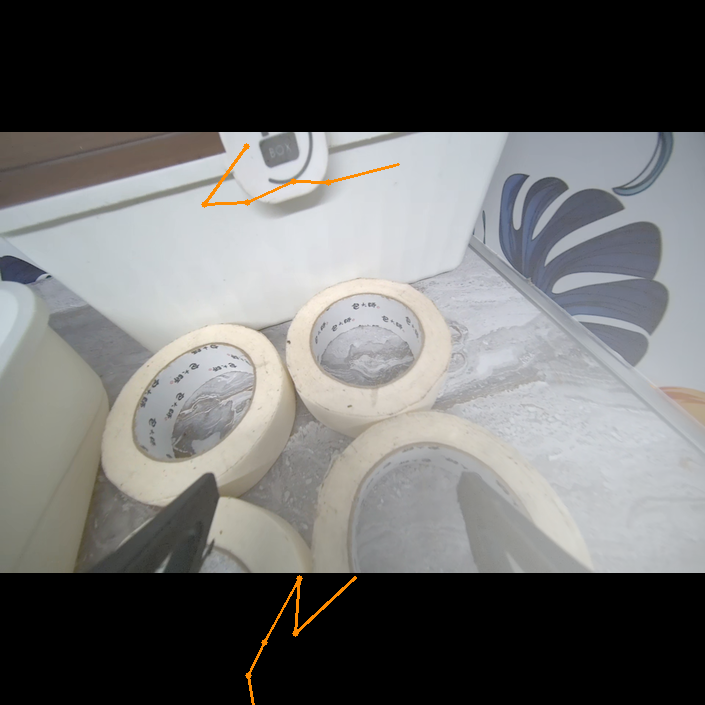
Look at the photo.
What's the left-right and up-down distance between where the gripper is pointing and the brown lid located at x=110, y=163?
The move is 0.115 meters left and 0.110 meters up.
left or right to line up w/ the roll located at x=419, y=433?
Looks like right.
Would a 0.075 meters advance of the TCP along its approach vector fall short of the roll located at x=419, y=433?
No.
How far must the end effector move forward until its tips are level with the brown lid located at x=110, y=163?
About 0.083 meters, forward only.
